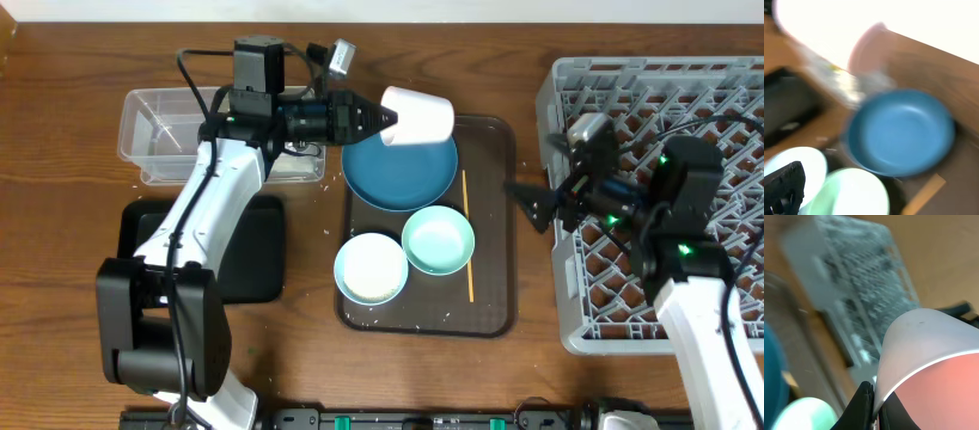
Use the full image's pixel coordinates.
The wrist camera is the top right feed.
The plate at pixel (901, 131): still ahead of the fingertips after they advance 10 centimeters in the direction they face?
Yes.
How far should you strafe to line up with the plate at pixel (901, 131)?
0.9 centimeters right.
